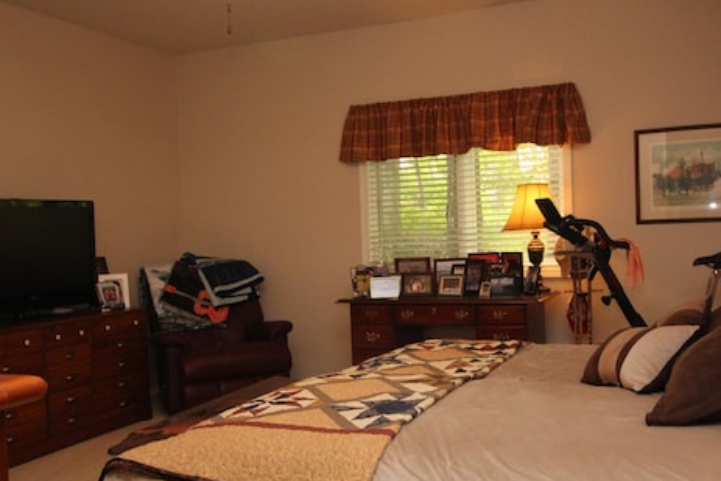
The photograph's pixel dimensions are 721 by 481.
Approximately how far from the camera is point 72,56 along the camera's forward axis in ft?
16.5

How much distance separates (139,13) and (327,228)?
6.66ft

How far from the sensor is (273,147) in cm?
564

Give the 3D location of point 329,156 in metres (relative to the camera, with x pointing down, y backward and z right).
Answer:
(-0.66, -5.44, -0.24)

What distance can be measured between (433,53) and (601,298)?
214 centimetres

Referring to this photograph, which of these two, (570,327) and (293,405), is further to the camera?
(570,327)

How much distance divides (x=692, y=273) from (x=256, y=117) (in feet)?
11.4

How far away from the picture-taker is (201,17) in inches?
198

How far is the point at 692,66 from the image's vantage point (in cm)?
439

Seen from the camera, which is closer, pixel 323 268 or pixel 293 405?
pixel 293 405

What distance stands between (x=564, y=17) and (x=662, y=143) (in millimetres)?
1081

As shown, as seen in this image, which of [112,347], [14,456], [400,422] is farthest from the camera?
[112,347]

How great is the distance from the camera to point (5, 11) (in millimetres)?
4600

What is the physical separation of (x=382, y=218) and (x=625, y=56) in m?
2.04

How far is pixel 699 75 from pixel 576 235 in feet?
4.49

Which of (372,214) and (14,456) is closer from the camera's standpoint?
(14,456)

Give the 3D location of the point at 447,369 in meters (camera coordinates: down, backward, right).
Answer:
(0.50, -2.63, 0.34)

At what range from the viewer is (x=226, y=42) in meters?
5.64

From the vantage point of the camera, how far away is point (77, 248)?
15.2 ft

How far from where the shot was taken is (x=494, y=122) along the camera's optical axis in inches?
189

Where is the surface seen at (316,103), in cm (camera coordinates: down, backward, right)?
(-107, -547, -34)

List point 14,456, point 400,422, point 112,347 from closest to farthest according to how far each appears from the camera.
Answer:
point 400,422
point 14,456
point 112,347

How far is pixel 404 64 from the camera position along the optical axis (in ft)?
17.0
